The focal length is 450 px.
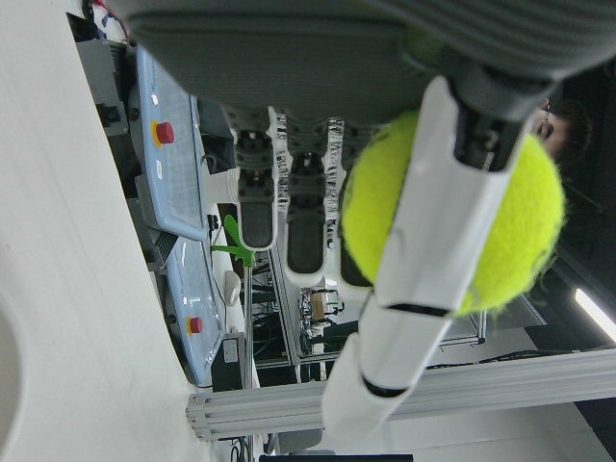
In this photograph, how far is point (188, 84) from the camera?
8.7 centimetres

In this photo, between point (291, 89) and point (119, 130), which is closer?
point (291, 89)

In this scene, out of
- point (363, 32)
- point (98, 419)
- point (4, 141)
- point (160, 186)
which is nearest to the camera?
point (363, 32)

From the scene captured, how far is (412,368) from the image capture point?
0.296 feet

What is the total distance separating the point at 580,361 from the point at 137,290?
0.568m

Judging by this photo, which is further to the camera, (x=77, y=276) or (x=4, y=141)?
(x=77, y=276)

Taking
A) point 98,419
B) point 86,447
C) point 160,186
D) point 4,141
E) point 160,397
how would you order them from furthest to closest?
point 160,186, point 160,397, point 98,419, point 86,447, point 4,141

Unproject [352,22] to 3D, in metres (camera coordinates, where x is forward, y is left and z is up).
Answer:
(0.072, -0.007, 0.034)

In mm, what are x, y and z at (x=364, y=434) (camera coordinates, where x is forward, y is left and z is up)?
(113, -14, -52)

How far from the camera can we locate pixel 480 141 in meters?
0.070

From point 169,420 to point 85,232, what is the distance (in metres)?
0.278

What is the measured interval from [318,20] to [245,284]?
41.54 inches

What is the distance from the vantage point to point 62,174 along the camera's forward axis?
0.399 meters

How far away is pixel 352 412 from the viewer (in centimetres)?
10.6

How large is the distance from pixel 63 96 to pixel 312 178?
0.344 metres

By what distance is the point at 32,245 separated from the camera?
349mm

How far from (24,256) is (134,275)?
0.589 ft

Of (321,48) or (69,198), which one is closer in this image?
(321,48)

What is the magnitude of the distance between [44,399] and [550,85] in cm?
39.6

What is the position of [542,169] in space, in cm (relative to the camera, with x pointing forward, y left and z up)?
(8.8, -4.6, 1.2)

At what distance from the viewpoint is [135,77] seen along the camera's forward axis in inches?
23.46

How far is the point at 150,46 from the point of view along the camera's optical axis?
80 mm

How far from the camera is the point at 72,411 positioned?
1.223 feet
